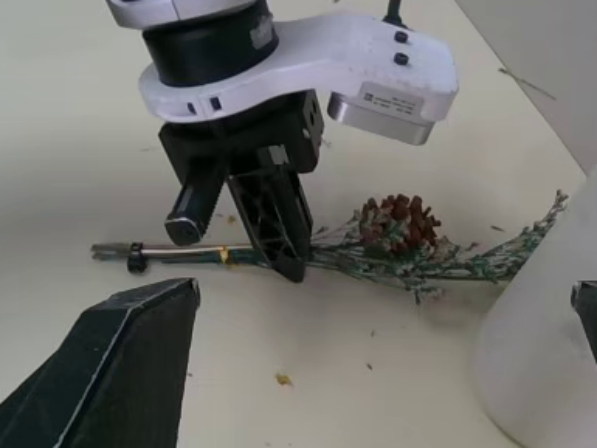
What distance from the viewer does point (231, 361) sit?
0.28m

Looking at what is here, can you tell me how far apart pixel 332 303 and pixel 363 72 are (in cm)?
12.8

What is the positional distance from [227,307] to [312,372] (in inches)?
2.08

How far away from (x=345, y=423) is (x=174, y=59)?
16.3 cm

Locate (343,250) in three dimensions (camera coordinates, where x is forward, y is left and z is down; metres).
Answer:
(0.304, -0.023, 0.013)

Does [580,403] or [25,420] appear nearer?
[25,420]

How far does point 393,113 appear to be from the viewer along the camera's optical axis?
221 millimetres

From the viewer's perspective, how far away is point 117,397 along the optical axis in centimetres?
6.8

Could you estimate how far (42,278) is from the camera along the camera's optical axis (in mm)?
304

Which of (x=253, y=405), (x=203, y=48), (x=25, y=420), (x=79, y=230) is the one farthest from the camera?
(x=79, y=230)

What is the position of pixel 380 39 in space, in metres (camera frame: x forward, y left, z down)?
(0.227, -0.031, -0.068)

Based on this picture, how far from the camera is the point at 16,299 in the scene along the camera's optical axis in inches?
11.64

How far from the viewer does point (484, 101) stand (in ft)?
1.39

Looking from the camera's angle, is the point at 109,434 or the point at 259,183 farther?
the point at 259,183

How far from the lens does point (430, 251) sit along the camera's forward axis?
0.997 ft

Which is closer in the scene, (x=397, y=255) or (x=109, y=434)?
(x=109, y=434)

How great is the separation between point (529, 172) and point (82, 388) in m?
0.35

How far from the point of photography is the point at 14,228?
1.061 feet

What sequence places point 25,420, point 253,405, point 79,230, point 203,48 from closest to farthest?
point 25,420, point 203,48, point 253,405, point 79,230

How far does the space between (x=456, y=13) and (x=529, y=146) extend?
0.16 meters

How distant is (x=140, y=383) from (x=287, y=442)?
0.641ft

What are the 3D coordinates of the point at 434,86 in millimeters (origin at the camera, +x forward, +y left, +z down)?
(213, -48, -48)

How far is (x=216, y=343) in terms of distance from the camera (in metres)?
0.28
